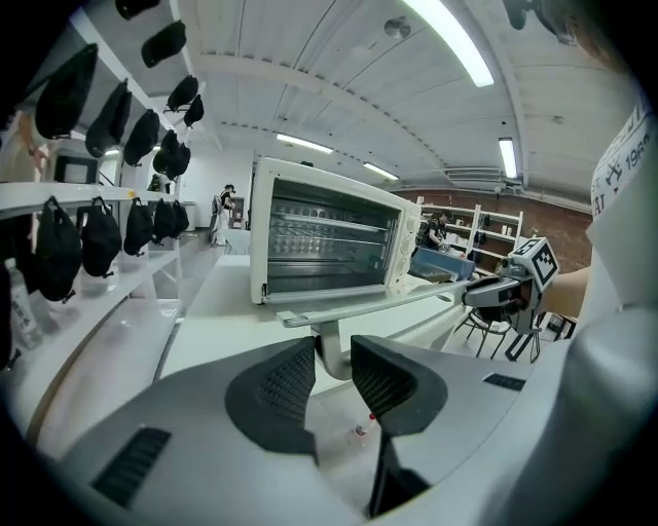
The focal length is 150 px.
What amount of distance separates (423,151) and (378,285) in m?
3.539

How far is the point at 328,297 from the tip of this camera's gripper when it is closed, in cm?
22.3

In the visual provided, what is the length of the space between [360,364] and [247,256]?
24.79 inches

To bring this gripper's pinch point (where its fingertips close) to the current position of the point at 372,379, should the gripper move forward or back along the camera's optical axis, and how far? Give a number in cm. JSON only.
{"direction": "back", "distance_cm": 2.7}

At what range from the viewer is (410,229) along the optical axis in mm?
394

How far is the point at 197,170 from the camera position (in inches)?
115.72

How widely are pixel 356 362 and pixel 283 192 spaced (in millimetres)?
281

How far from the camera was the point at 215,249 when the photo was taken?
323.9 cm

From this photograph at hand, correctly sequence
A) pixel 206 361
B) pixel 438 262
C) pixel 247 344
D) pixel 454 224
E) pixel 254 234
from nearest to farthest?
1. pixel 206 361
2. pixel 247 344
3. pixel 254 234
4. pixel 438 262
5. pixel 454 224

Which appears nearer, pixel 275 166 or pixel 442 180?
pixel 275 166

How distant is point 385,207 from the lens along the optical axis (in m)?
0.361

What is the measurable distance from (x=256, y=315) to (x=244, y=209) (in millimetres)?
4633

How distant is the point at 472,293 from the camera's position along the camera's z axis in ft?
0.647

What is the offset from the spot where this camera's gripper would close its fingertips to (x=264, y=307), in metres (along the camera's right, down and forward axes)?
(-0.141, 0.042, 0.183)

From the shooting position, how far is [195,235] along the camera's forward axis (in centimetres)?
289.5

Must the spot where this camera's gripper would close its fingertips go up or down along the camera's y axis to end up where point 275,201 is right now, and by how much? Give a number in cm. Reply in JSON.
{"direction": "up", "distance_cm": 16.3}

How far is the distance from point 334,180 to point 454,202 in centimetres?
433.4

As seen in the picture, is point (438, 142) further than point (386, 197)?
Yes

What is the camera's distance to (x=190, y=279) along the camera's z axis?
179.5 centimetres

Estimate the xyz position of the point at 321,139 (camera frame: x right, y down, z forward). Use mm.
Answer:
(-211, -2828, 3045)

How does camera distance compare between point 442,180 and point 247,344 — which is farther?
point 442,180

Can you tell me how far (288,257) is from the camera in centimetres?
32.0

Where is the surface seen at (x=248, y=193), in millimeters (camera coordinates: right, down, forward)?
(-2338, -1922, 3913)

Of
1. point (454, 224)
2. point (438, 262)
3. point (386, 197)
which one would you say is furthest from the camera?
point (454, 224)

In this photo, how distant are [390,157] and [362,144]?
840 millimetres

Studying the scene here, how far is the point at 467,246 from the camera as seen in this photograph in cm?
275.8

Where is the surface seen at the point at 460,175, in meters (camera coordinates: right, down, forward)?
(2.973, -1.974, 2.663)
